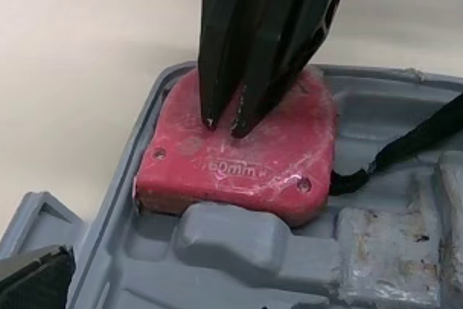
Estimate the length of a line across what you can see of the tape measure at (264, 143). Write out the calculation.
Real size ≈ 5.9 cm
Edge pixels: (154, 132), (334, 150)
Size in pixels = √((334 − 154)² + (150 − 132)²) = 181 px
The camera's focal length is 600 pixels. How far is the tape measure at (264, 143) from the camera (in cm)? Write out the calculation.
Distance from the camera = focal length × real size / size in pixels = 600 × 5.9 / 181 = 19.6 cm
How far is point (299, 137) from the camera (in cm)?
19.2
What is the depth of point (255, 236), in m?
0.175
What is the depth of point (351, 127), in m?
0.213
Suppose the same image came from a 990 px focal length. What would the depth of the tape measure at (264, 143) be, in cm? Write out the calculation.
Distance from the camera = focal length × real size / size in pixels = 990 × 5.9 / 181 = 32.3 cm
